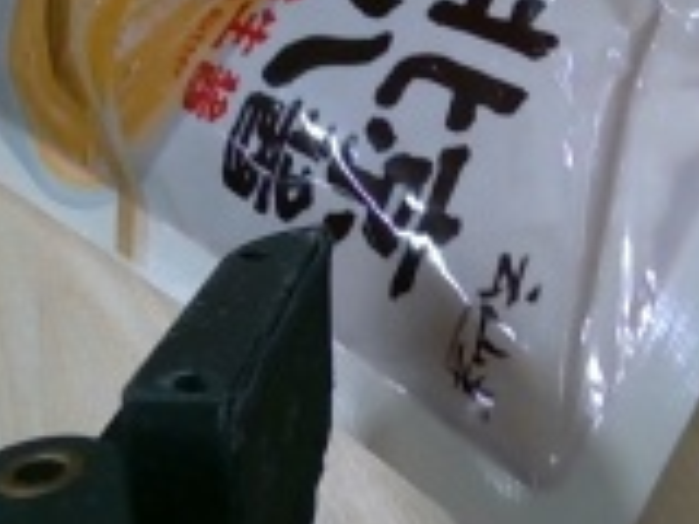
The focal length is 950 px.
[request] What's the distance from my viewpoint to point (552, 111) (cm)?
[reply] 10.9 centimetres
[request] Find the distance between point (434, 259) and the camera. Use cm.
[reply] 11.0 centimetres
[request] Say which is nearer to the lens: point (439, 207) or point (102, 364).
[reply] Point (439, 207)
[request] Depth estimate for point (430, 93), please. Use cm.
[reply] 11.5 centimetres
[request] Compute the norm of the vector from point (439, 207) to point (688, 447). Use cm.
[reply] 4.0 centimetres
